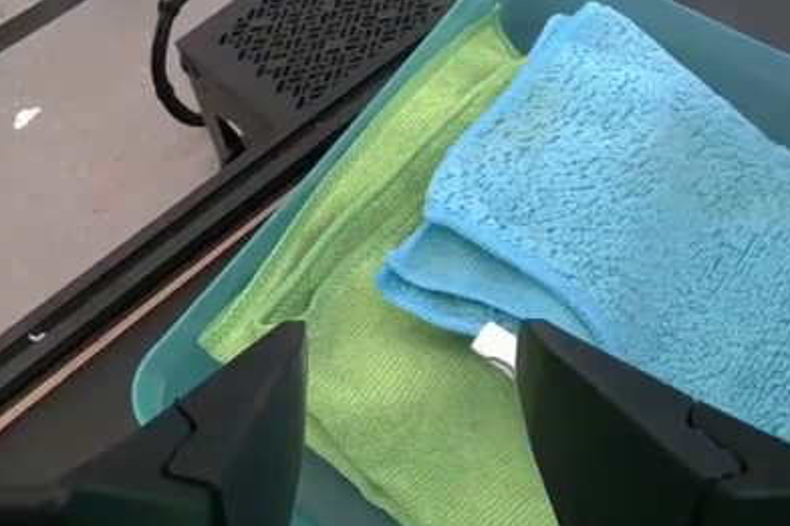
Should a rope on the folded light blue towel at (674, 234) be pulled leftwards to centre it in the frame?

Yes.

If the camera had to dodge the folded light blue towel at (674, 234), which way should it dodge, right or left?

Left.

